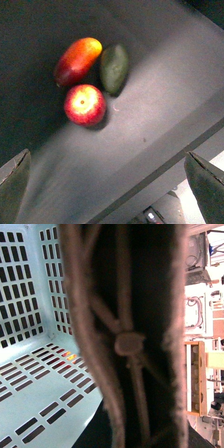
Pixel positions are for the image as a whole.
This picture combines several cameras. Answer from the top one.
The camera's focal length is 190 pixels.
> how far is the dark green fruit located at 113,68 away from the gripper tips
0.281 meters
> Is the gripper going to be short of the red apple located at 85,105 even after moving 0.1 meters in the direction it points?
yes
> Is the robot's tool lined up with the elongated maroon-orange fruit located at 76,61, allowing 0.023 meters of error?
no
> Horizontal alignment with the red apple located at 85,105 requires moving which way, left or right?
left
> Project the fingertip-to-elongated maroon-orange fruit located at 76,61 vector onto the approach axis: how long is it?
0.300 meters
